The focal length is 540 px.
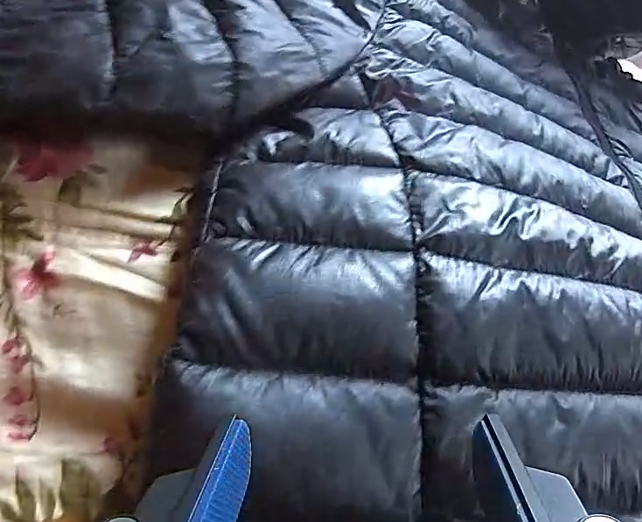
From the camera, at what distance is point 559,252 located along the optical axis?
21.2cm

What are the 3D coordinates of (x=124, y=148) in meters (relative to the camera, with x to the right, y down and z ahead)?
(-0.086, -0.050, 0.225)

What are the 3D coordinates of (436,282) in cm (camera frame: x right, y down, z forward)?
(4.1, 0.7, 19.0)

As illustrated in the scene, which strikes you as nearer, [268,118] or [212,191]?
[212,191]

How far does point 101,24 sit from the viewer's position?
20.3 centimetres

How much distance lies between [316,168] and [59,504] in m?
0.155

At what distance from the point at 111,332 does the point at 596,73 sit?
0.418 metres

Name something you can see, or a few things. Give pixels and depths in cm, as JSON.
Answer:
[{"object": "black quilted hooded jacket", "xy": [496, 254], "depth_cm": 20.4}]

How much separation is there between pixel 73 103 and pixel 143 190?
0.155ft

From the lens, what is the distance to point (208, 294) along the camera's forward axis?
0.559 ft

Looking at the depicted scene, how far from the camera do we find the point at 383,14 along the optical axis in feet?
1.011

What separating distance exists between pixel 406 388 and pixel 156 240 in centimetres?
10.9

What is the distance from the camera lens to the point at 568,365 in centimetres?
18.2

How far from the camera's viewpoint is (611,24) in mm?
432

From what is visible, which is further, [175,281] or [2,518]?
[175,281]

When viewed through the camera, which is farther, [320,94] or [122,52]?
[320,94]

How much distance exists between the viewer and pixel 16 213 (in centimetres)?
19.1

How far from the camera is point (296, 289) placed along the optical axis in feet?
0.579
